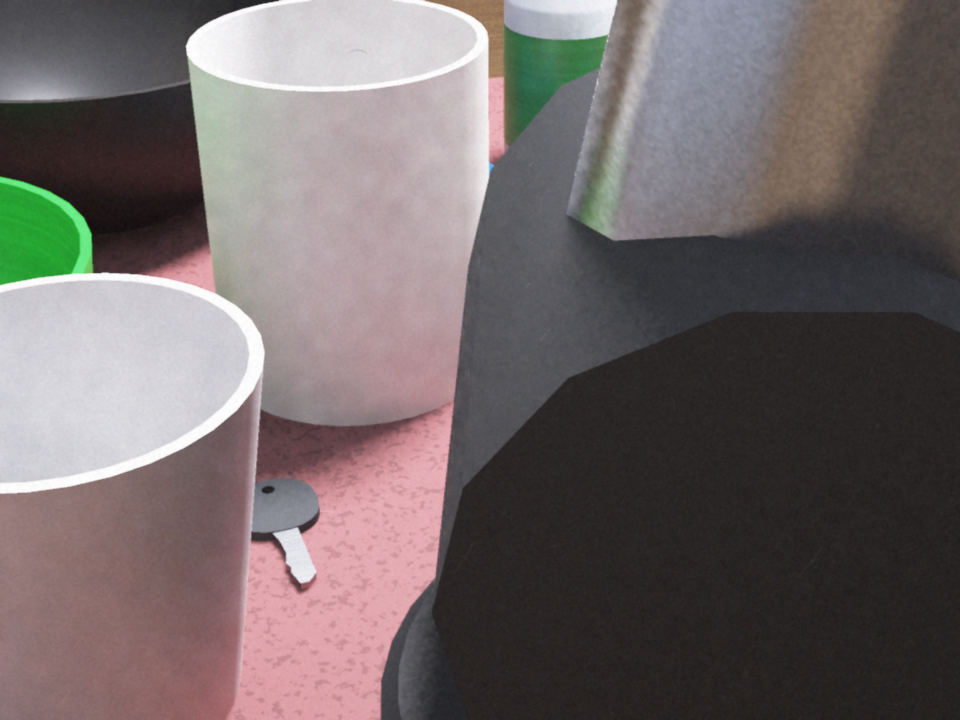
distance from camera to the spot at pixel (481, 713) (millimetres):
233
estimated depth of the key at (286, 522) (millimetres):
405
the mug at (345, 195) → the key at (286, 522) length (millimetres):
95
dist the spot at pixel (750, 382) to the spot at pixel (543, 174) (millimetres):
87
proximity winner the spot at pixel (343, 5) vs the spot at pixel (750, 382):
spot at pixel (750, 382)
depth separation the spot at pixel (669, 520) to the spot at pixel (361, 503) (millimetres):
206
